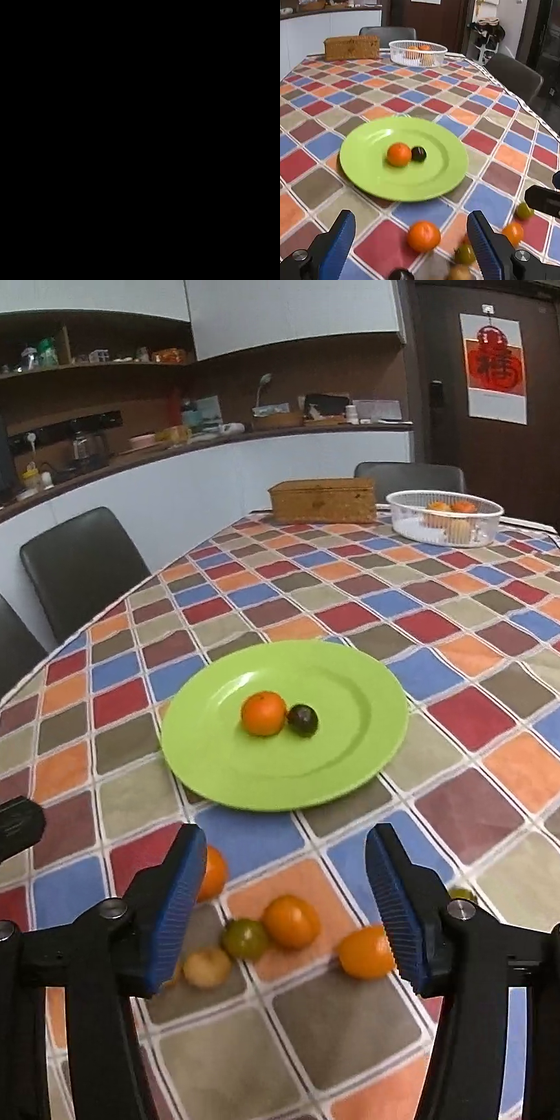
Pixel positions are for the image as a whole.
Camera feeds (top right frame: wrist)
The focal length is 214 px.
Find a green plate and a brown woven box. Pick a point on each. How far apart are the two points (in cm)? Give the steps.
Green plate: at (441, 180), depth: about 32.6 cm
Brown woven box: at (352, 47), depth: about 83.2 cm
Difference across the image: about 61.6 cm
Depth difference = 83.2 - 32.6 = 50.6 cm
Distance = sqrt(difference across the image^2 + depth difference^2) = sqrt(61.6^2 + 50.6^2) = 79.7 cm
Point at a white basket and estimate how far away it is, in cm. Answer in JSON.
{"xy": [417, 53], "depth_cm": 76.7}
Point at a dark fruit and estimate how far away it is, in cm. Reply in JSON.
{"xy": [418, 153], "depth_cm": 35.6}
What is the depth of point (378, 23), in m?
1.62
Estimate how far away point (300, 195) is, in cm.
29.4
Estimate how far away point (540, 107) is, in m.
1.65
